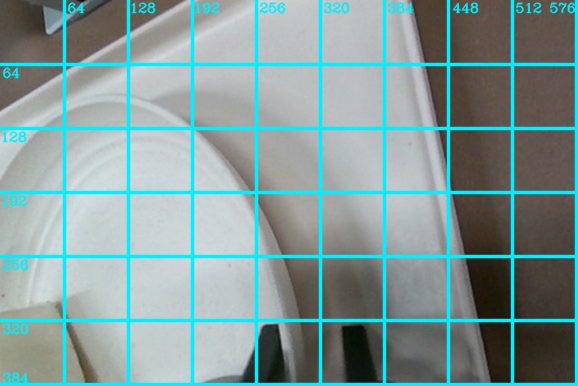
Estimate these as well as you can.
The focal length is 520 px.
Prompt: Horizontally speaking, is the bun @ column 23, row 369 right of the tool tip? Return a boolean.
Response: False

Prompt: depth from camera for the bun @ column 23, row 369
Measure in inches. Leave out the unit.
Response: 8.3

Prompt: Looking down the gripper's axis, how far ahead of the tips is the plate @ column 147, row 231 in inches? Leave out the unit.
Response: 2.2

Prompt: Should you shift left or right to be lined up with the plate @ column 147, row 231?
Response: left

